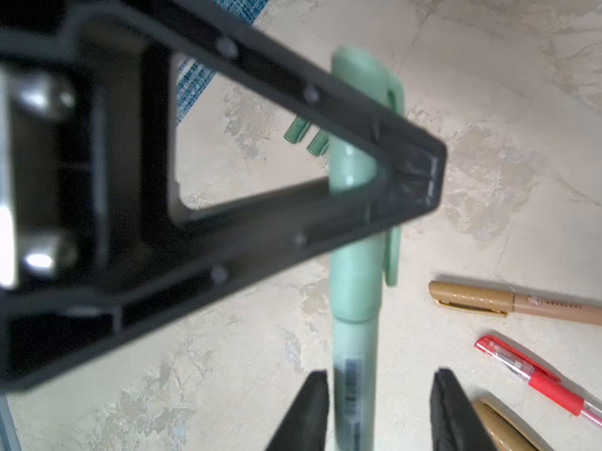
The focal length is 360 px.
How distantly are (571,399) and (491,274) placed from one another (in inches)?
3.23

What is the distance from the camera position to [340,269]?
85 mm

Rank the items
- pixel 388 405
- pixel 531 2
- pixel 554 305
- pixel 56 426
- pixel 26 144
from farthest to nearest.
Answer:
pixel 56 426 > pixel 531 2 > pixel 388 405 > pixel 554 305 > pixel 26 144

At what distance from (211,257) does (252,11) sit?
1.964ft

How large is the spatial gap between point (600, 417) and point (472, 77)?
25.3cm

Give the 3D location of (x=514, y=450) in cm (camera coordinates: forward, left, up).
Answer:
(20.1, -12.3, -12.2)

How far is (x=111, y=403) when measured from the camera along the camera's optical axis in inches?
16.34

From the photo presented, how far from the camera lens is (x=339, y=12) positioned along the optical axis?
0.42m

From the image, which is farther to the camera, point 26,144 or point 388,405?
point 388,405

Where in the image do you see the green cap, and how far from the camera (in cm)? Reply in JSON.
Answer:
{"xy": [356, 261], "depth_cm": 8.3}

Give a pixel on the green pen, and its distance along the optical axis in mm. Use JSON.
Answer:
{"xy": [354, 406], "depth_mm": 95}

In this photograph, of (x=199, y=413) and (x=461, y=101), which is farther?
(x=199, y=413)

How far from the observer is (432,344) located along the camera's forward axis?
25.3cm

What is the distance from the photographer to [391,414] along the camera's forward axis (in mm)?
257

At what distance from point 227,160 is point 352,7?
0.735 feet

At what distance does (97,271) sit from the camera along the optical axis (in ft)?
0.22

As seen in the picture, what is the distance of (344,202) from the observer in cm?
7.4

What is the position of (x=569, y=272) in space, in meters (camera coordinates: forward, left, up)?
(0.213, -0.177, -0.030)

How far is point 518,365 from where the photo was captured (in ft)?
0.69
